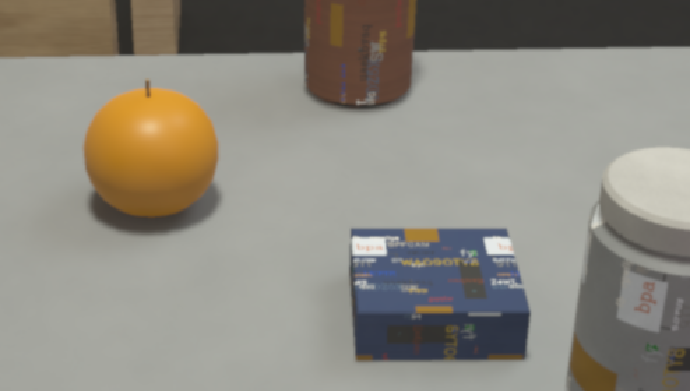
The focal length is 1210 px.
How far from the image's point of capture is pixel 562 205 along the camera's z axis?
700 millimetres

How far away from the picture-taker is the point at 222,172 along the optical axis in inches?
28.49

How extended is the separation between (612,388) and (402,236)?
16.5cm

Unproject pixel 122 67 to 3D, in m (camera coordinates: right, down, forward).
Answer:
(-0.155, -0.089, 0.846)

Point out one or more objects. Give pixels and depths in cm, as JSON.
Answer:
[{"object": "jar", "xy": [664, 296], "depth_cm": 44.8}, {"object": "box", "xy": [436, 295], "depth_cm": 57.1}]

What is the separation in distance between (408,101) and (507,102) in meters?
0.067

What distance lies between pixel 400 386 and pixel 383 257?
0.069 m

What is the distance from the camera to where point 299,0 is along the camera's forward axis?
2.909 meters

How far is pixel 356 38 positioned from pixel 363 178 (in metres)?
0.101

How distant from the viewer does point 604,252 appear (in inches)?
18.08

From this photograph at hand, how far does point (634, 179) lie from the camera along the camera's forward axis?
0.461m

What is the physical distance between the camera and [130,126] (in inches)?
25.17

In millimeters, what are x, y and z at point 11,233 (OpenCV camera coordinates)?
(-180, 21, 661)

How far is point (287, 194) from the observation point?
0.703 meters

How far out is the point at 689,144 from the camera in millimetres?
769
